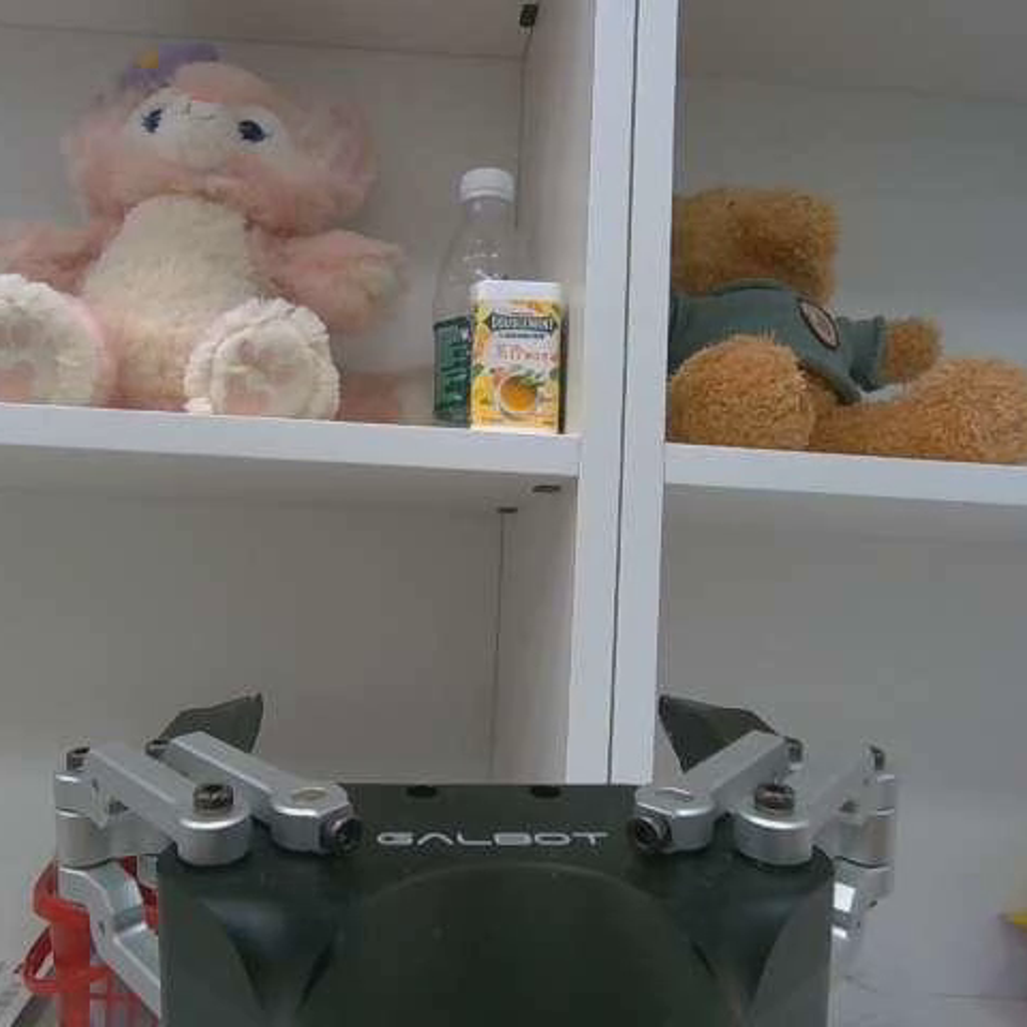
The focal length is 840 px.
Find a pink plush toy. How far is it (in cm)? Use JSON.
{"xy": [206, 279], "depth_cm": 46.6}
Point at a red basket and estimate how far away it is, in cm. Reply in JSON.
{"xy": [93, 995], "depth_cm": 39.5}
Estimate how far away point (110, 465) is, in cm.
41.0
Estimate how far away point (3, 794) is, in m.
0.571
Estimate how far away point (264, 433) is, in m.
0.360
